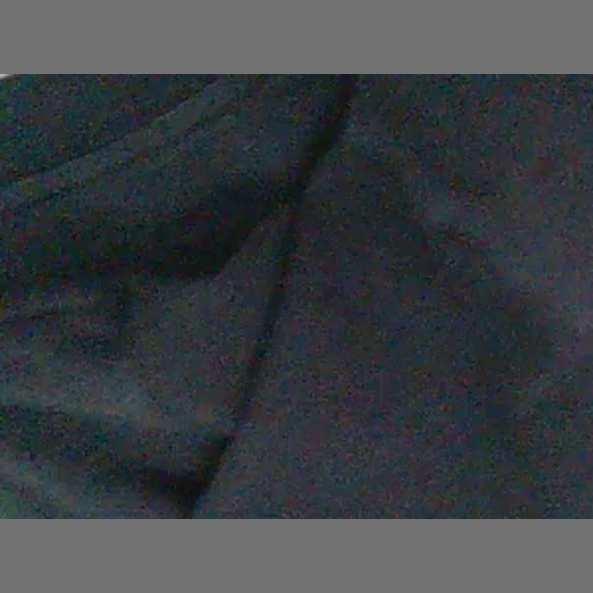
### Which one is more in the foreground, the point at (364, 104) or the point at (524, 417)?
The point at (364, 104)

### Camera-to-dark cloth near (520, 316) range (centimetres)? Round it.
About 19 cm

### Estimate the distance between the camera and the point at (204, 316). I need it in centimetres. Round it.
About 17 cm

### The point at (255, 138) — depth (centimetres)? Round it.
About 18 cm

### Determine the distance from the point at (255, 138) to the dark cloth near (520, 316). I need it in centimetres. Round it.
About 8 cm

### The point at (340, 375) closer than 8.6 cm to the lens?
Nope

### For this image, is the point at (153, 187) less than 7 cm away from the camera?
Nope

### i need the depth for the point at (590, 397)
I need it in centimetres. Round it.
About 19 cm

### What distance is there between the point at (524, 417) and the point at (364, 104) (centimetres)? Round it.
About 9 cm

